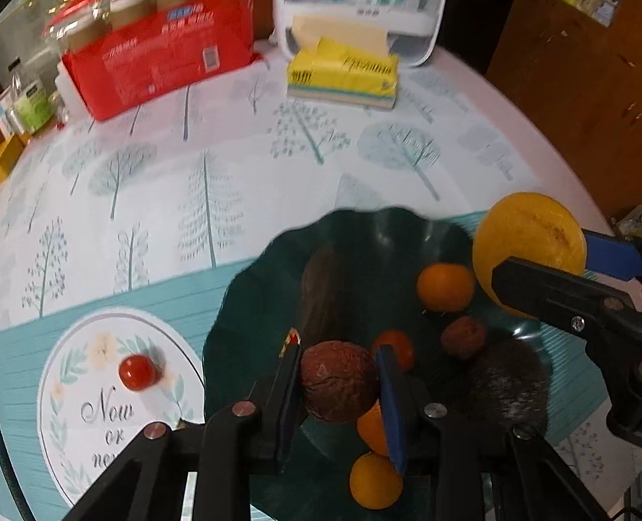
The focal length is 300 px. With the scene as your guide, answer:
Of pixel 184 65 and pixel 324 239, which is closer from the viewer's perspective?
pixel 324 239

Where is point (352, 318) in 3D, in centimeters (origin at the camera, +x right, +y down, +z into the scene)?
(2.2, 4.0, 20.1)

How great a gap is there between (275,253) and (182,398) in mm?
123

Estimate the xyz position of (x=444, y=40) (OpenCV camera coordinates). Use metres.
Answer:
(1.209, -2.283, 2.236)

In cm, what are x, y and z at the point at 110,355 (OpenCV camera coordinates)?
(-17.0, 7.2, 18.7)

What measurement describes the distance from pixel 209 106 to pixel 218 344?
0.321 m

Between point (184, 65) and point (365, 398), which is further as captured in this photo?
point (184, 65)

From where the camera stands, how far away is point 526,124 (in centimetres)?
36.3

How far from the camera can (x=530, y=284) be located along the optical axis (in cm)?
8.1

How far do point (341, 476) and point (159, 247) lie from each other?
0.753ft

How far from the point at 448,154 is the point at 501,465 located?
317 mm

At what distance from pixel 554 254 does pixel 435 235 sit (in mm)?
136

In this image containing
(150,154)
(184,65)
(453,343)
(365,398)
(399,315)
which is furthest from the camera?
(184,65)

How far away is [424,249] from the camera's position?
219mm

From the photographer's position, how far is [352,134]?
30.9 cm

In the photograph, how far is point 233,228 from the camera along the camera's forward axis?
24.4 cm

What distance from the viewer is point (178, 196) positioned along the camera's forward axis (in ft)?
0.863

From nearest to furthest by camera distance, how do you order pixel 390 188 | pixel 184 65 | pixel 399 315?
pixel 399 315, pixel 390 188, pixel 184 65

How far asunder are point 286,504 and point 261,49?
62.5cm

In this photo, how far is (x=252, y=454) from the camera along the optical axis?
6.2 centimetres

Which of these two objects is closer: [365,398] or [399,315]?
[365,398]

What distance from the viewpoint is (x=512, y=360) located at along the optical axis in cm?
14.2

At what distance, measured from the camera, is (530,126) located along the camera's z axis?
0.362 metres
